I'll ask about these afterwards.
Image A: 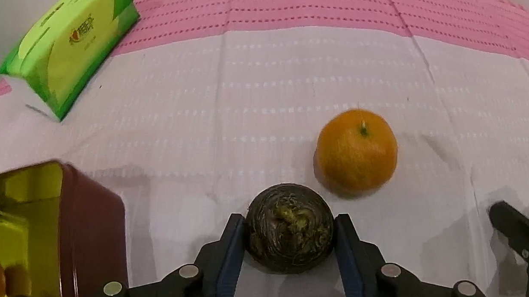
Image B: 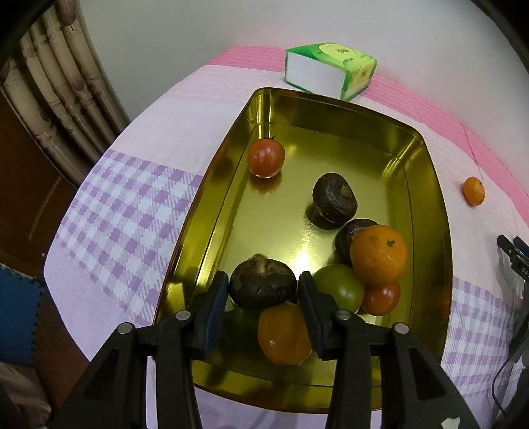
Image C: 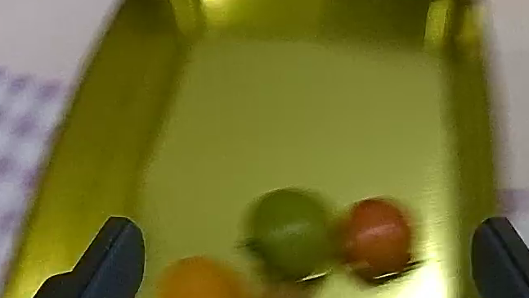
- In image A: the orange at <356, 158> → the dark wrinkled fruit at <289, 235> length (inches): 1.7
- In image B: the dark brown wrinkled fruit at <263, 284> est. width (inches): 1.5
